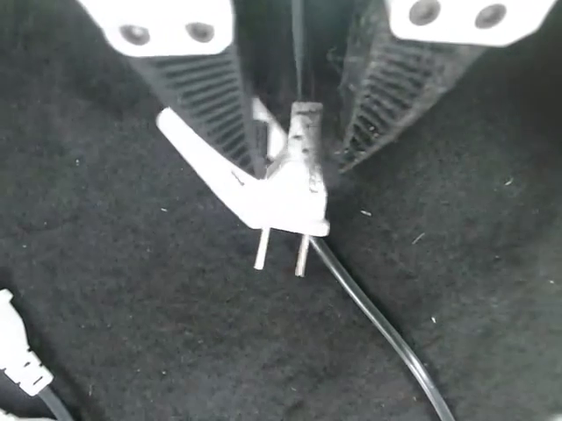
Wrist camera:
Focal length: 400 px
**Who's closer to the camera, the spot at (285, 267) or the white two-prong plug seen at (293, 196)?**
The white two-prong plug seen at (293, 196)

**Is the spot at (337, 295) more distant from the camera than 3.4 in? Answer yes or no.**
Yes

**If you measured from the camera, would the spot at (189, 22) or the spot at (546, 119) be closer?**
The spot at (189, 22)

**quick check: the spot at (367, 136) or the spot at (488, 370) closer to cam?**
The spot at (367, 136)

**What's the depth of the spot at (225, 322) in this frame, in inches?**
About 5.9 in

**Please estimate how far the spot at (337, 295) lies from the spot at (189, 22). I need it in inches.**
About 4.2 in

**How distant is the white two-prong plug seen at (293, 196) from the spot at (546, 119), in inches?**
About 3.7 in

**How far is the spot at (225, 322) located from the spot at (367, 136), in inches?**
About 3.5 in

